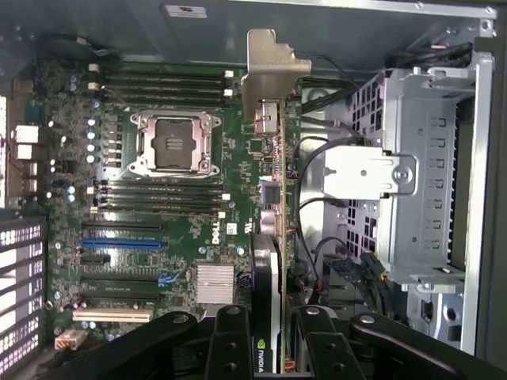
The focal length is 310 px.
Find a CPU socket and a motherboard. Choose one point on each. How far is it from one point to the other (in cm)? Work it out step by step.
CPU socket: pixel (173, 138), depth ~ 35.4 cm
Motherboard: pixel (162, 181), depth ~ 35.6 cm
Difference in the image plane ~ 5.1 cm
Depth difference = 35.6 - 35.4 = 0.2 cm
Straight-line distance = sqrt(difference in the image plane**2 + depth difference**2) = sqrt(5.1**2 + 0.2**2) = 5.1 cm
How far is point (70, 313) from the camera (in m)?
0.359
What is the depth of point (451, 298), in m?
0.251
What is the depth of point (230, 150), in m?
0.360
